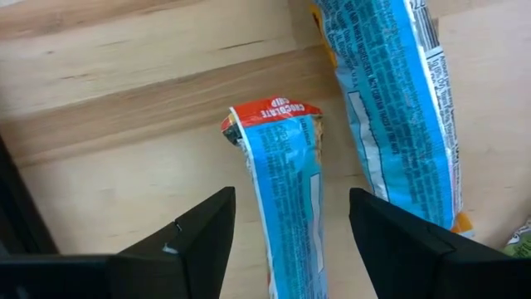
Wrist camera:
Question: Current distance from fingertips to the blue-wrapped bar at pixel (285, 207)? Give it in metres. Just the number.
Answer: 0.017

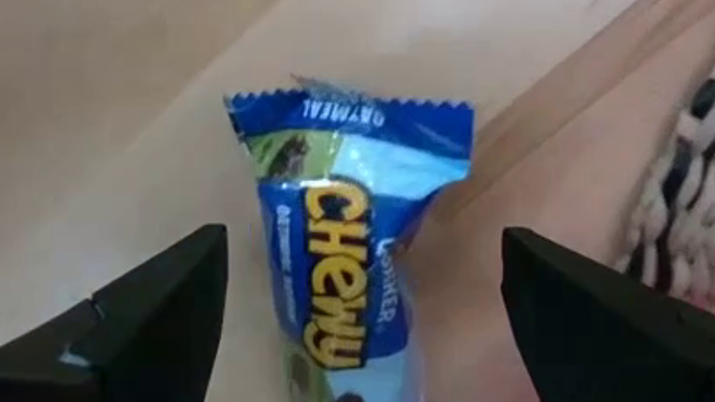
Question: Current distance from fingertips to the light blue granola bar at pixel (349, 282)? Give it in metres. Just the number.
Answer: 0.018

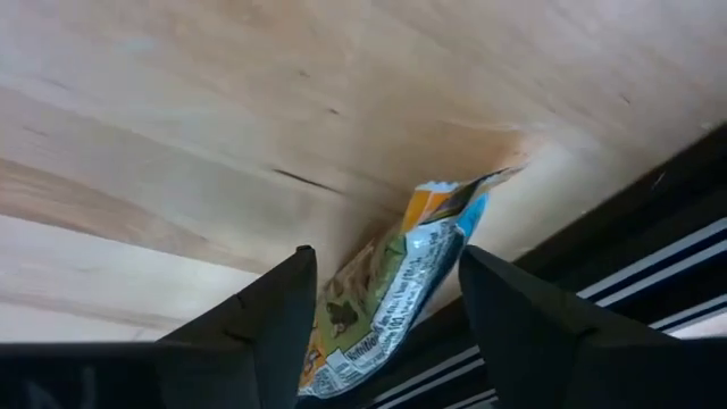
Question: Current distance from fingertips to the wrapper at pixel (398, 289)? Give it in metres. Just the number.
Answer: 0.014

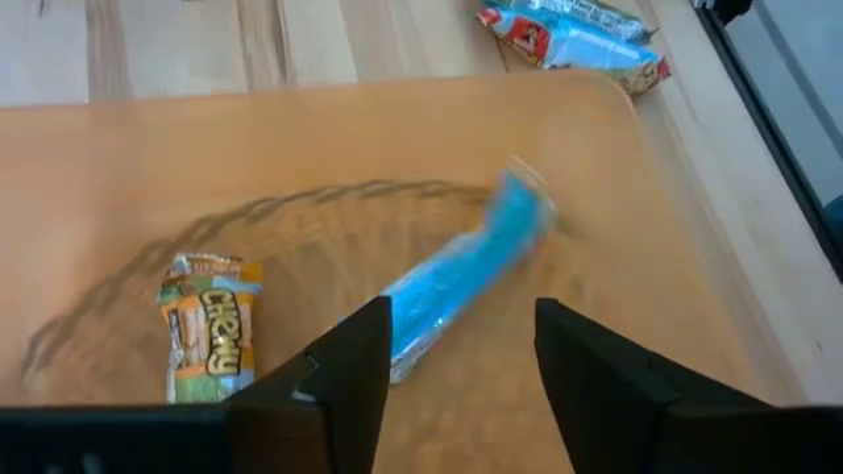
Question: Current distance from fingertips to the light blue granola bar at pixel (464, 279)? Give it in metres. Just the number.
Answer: 0.068

